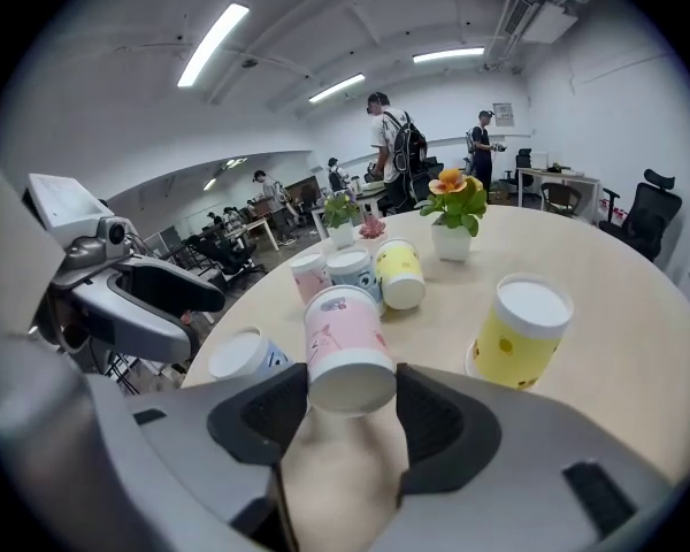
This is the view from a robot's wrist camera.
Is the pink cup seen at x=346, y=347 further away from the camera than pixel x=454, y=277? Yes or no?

no

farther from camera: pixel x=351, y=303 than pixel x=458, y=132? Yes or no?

no

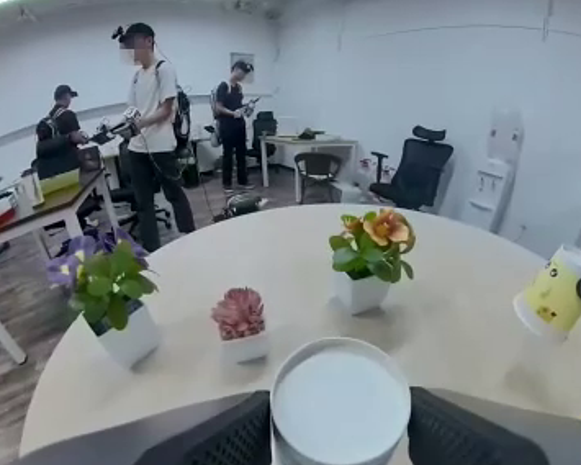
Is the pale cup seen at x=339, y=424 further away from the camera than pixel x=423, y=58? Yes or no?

no

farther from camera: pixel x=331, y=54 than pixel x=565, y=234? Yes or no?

yes

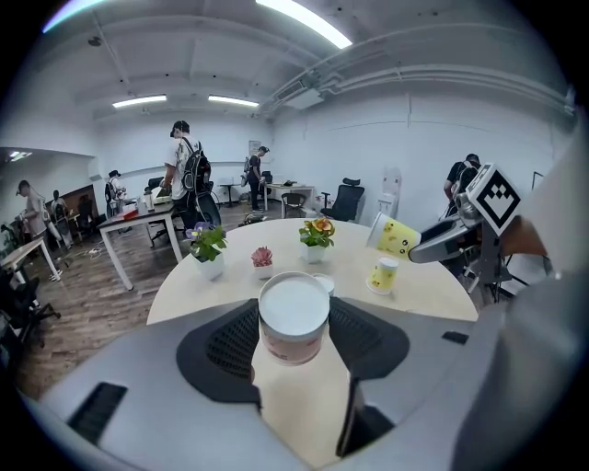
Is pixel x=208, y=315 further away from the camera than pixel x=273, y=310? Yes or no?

no

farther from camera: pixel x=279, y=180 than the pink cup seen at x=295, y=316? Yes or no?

yes

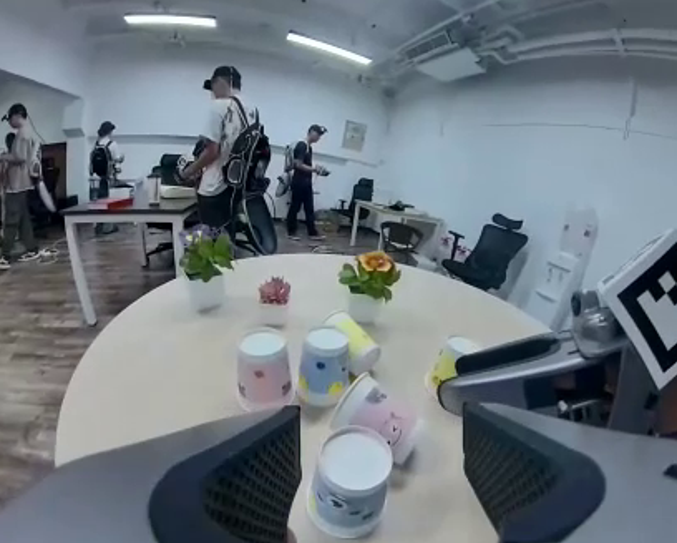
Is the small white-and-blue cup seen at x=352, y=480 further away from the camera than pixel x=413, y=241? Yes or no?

no

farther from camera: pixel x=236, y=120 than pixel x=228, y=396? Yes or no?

yes

